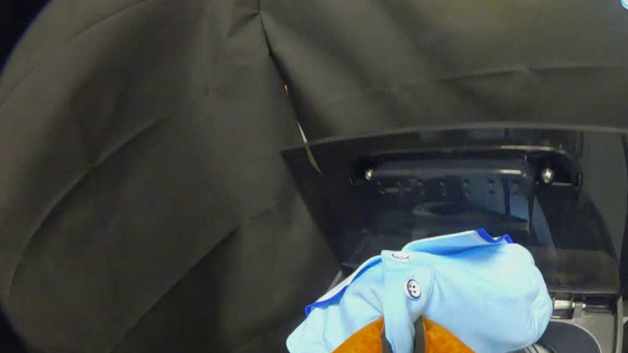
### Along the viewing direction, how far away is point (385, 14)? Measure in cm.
Approx. 59.9 cm.

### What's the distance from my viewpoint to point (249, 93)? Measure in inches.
Approx. 27.1 in.

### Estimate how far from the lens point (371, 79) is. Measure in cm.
Approx. 68.9 cm.

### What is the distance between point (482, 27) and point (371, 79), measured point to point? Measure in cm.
Approx. 30.6 cm.

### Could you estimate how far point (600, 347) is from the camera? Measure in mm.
Approx. 133 mm.

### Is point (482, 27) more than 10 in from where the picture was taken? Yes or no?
Yes.

